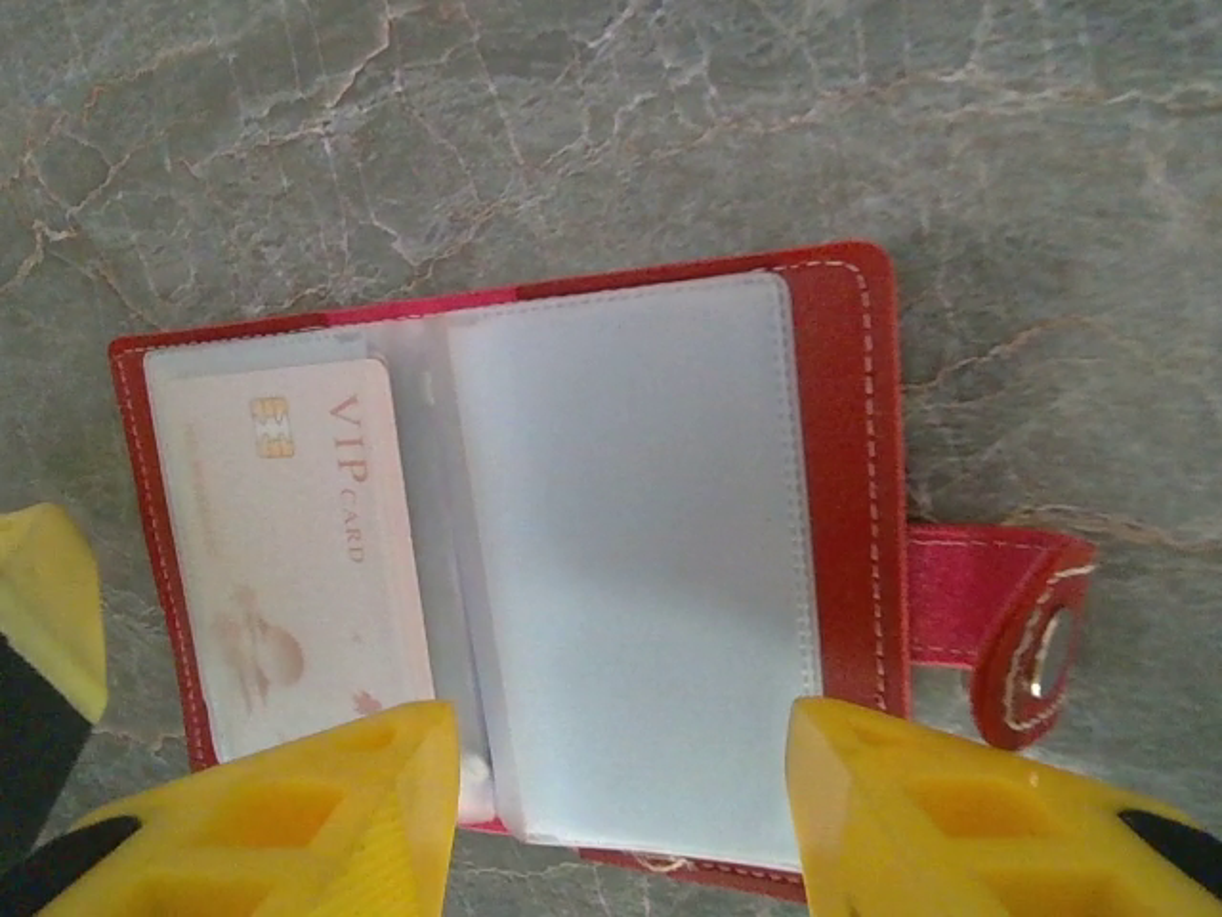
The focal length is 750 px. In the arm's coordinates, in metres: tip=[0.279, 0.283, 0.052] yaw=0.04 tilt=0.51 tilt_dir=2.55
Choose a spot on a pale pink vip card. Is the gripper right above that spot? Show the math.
Pale pink vip card: at (287, 545)
Going straight down, the gripper lands at: (687, 654)
Error right in the image ≈ -0.080 m
Error up in the image ≈ 0.009 m
Image right, in the arm's axes = (cos(yaw), sin(yaw)) = (cos(0.04), sin(0.04)) = (0.999, 0.040)
Image up, in the arm's axes = (-sin(yaw), cos(yaw)) = (-0.040, 0.999)
Move = error right * image right + error up * image up = -0.080 * (0.999, 0.040) + 0.009 * (-0.040, 0.999) = (-0.080, 0.006) m
New position = tip + move = (0.279, 0.283) + (-0.080, 0.006) = (0.199, 0.289) m
Distance to move = sqrt((-0.080)^2 + 0.006^2) = 0.080 m
Lined up (within 0.02 m)? 0.080 >= 0.02, so no
